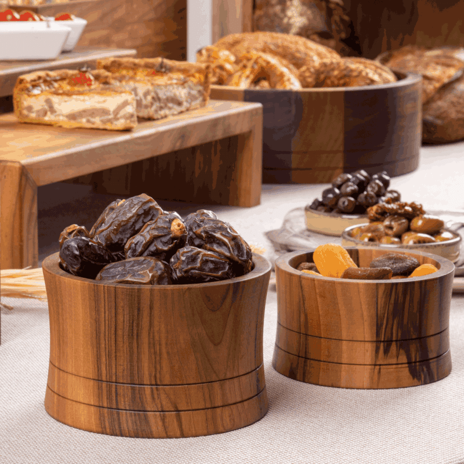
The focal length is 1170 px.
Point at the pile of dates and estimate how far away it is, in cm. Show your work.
Pixel: (155, 246)
Endpoints: (61, 242), (250, 249)
Apparent span = √((250 − 61)² + (249 − 242)²) = 189 px
True span ≈ 10.6 cm
Distance from the camera = focal length × true span / apparent span = 1170 × 10.6 / 189 = 65.6 cm
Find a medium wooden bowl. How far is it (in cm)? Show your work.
Pixel: (157, 354)
Endpoints: (51, 354), (261, 355)
Apparent span = √((261 − 51)² + (355 − 354)²) = 210 px
True span ≈ 11.5 cm
Distance from the camera = focal length × true span / apparent span = 1170 × 11.5 / 210 = 64.1 cm
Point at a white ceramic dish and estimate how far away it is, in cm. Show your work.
Pixel: (433, 247)
Endpoints: (341, 239), (460, 249)
Apparent span = √((460 − 341)² + (249 − 239)²) = 119 px
True span ≈ 8.7 cm
Distance from the camera = focal length × true span / apparent span = 1170 × 8.7 / 119 = 85.5 cm
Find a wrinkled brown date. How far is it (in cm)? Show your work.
Pixel: (138, 272)
Endpoints: (98, 272), (173, 272)
Apparent span = 173 − 98 = 75 px
True span ≈ 4.0 cm
Distance from the camera = focal length × true span / apparent span = 1170 × 4.0 / 75 = 62.4 cm
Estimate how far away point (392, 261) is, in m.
0.73
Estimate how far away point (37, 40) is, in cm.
118.7
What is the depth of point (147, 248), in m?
0.65
